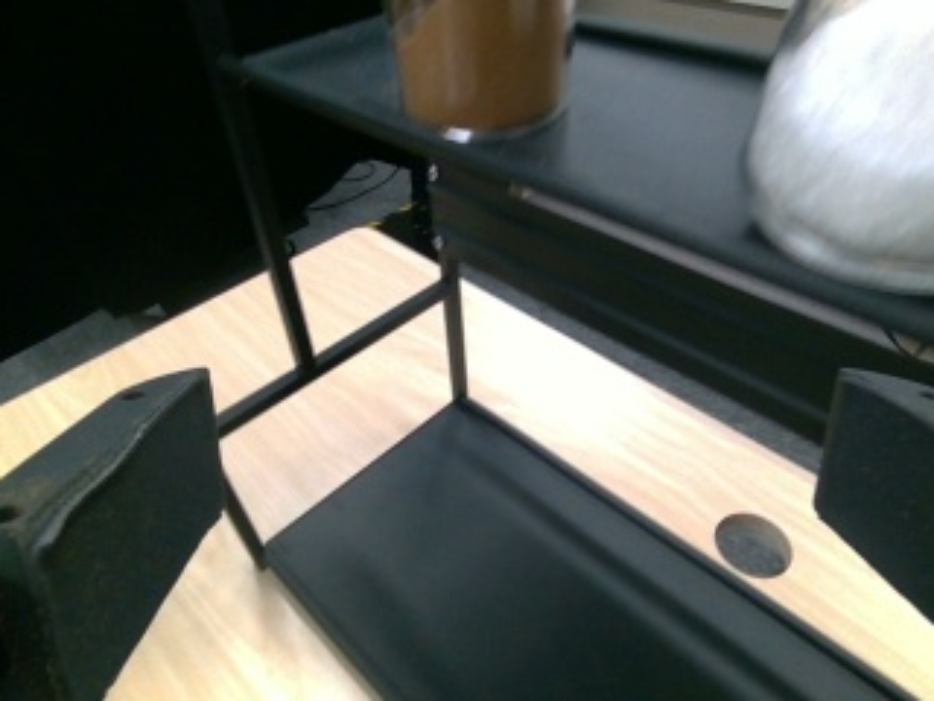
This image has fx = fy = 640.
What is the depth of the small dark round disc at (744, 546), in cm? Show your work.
Real size ≈ 4.7 cm
Edges: (716, 546), (789, 546)
Size in pixels = 789 - 716 = 73 px
Depth = focal length · real size / size in pixels = 640 · 4.7 / 73 = 41.2 cm
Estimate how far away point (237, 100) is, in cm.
26.0
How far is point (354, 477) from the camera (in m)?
0.45
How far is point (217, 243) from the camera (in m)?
1.46
